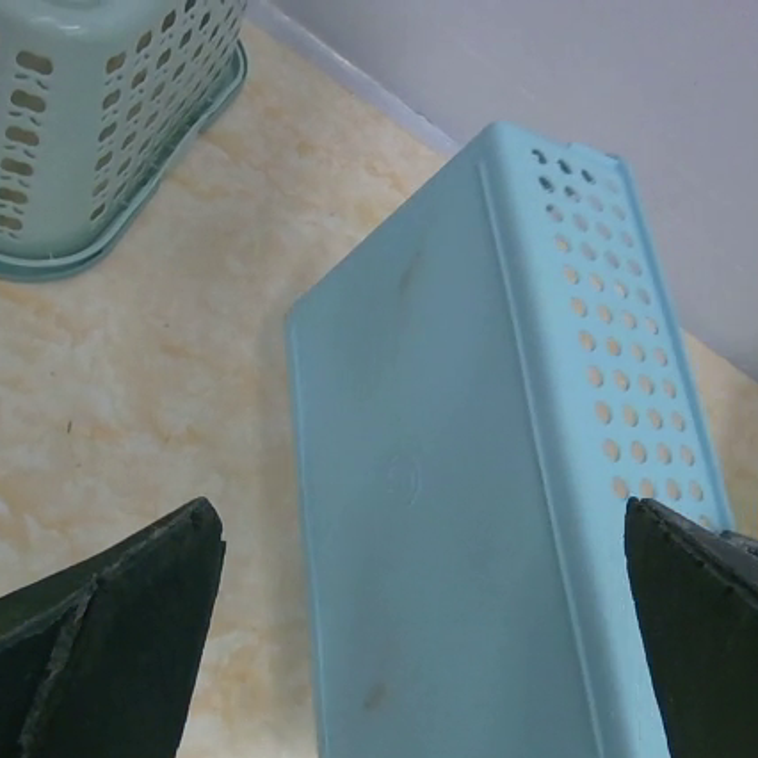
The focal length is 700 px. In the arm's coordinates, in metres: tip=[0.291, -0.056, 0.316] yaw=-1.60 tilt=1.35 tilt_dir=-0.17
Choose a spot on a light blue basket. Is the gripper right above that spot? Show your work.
Light blue basket: at (491, 381)
Spot straight below the gripper: (146, 659)
Gap right in the picture ≈ 0.080 m
Gap up in the picture ≈ 0.094 m
Picture right, in the arm's axes = (cos(yaw), sin(yaw)) = (cos(-1.60), sin(-1.60)) = (-0.029, -1.000)
Picture up, in the arm's axes = (-sin(yaw), cos(yaw)) = (1.000, -0.029)
Move = gap right * picture right + gap up * picture up = 0.080 * (-0.029, -1.000) + 0.094 * (1.000, -0.029) = (0.092, -0.083) m
New position = tip + move = (0.291, -0.056) + (0.092, -0.083) = (0.383, -0.139) m
Length of the move = sqrt(0.092^2 + (-0.083)^2) = 0.124 m
Lined up (within 0.02 m)? 0.124 >= 0.02, so no
